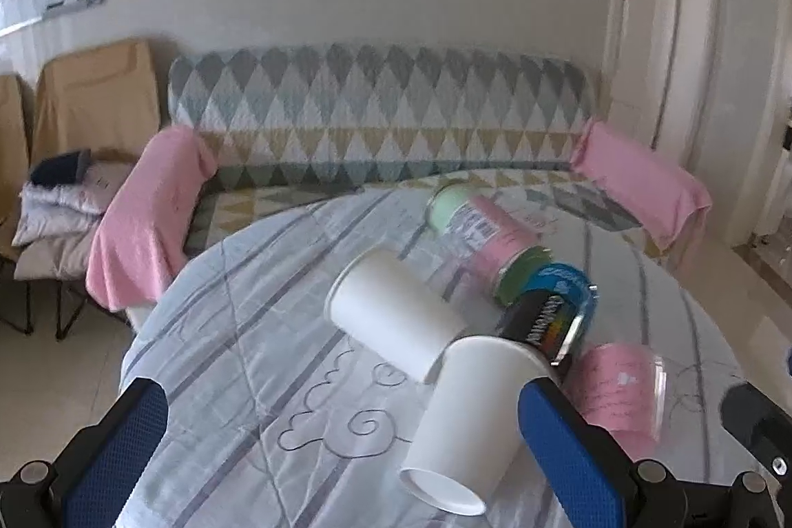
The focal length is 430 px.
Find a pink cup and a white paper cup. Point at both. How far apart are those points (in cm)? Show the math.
Pink cup: pixel (618, 384), depth ≈ 21.1 cm
White paper cup: pixel (377, 300), depth ≈ 28.4 cm
Difference across the image ≈ 15.4 cm
Depth difference = 28.4 - 21.1 = 7.3 cm
Total distance = sqrt(difference across the image^2 + depth difference^2) = sqrt(15.4^2 + 7.3^2) = 17.0 cm
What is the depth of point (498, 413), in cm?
20.3
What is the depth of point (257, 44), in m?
1.324
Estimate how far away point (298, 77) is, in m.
1.264
